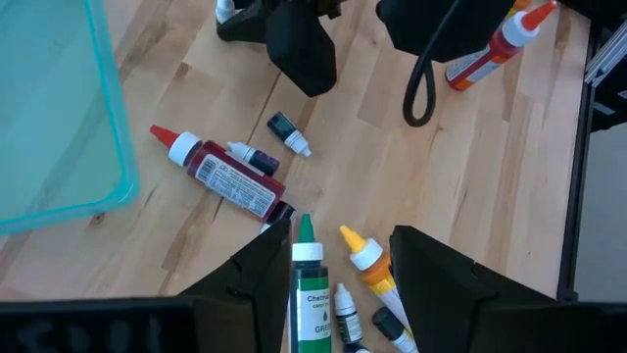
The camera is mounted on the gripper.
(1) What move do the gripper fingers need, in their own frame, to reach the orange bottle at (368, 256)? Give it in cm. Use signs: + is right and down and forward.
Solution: [3.5, 9.9, 13.7]
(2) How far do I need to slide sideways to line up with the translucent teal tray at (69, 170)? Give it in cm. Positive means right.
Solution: -21.2
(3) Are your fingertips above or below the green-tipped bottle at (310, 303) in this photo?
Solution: above
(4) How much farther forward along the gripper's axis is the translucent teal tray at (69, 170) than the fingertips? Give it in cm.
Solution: 14.5
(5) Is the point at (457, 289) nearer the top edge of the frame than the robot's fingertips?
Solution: no
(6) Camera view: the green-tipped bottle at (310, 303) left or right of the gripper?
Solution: left
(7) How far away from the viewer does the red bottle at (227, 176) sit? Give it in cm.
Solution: 25.2
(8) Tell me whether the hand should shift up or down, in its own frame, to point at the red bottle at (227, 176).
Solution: down
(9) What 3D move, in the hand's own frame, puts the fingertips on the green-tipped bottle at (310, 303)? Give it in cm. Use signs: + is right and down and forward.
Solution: [-1.5, 11.9, 10.2]
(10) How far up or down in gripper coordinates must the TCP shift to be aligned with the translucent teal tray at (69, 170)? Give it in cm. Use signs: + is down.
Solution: 2.5
